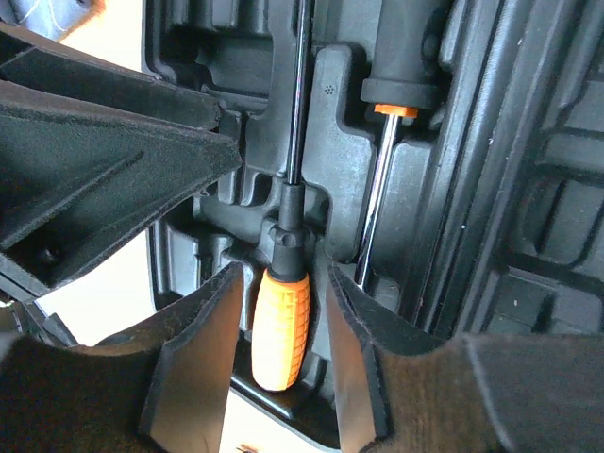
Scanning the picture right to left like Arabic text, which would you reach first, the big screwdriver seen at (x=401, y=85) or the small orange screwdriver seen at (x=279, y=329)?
The big screwdriver.
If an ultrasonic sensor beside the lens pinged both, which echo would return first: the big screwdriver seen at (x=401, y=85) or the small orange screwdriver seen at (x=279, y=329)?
The big screwdriver.
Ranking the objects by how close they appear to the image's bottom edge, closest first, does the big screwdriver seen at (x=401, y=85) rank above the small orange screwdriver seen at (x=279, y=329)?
No.
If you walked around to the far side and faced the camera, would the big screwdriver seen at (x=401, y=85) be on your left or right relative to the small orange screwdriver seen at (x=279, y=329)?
Left.
